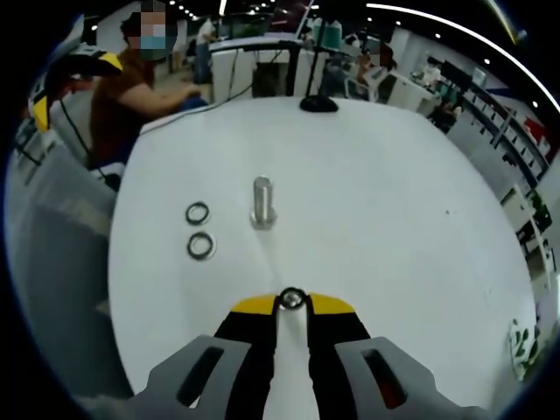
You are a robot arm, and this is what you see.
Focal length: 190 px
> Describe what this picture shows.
A fisheye view of a gripper with yellow-and-black fingers over a white table with a metal bolt and two rings, with people in a workspace behind.
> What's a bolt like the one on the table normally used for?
It's used to fasten parts together, usually with a nut or a threaded hole.
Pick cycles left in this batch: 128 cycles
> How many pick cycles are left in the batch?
128 cycles
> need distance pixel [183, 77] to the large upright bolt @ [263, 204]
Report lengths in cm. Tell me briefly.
Approximately 475.1 centimetres.
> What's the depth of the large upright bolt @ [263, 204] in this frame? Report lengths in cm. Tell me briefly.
19.0 centimetres from the camera.
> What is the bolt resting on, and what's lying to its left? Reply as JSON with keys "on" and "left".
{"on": "white table", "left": "two metal rings"}
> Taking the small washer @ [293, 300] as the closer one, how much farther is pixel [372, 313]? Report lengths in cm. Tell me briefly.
Something like 5.3 centimetres.
